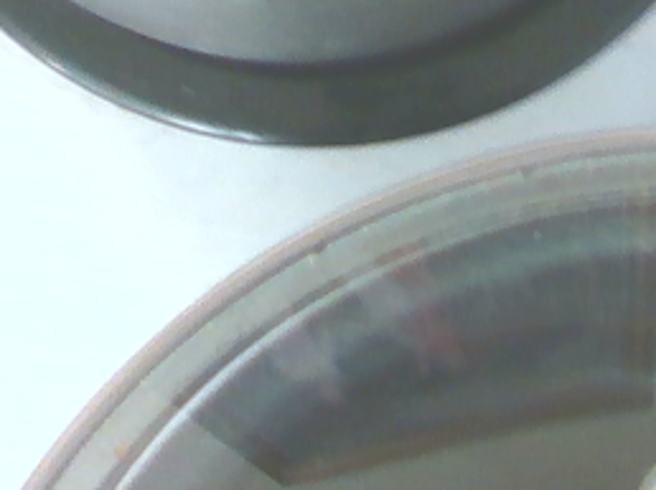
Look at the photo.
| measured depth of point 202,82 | 0.33 meters. |
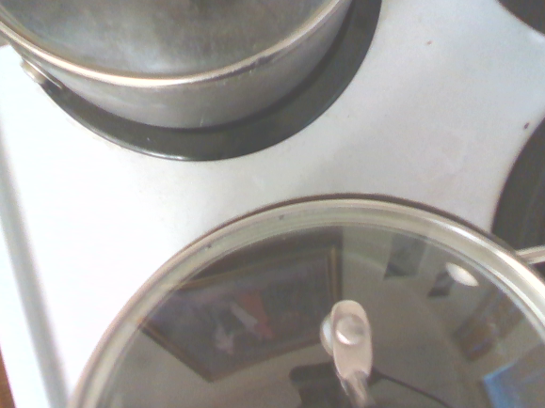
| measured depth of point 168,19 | 0.21 meters. |
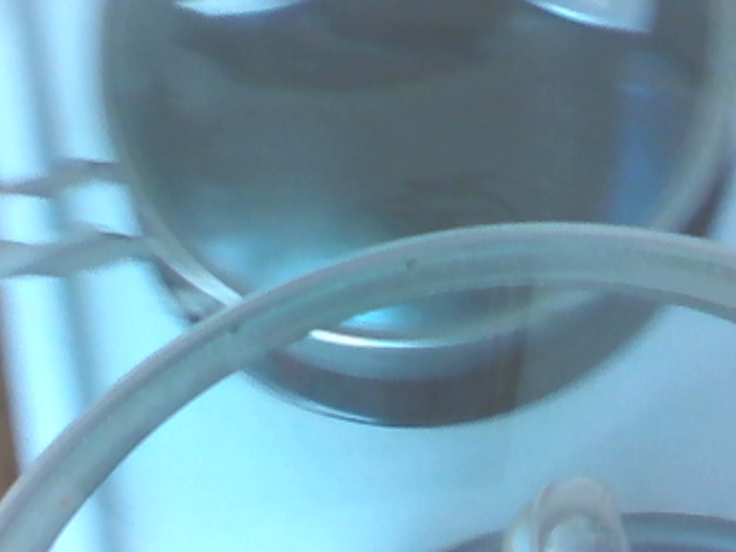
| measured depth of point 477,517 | 0.41 meters. |
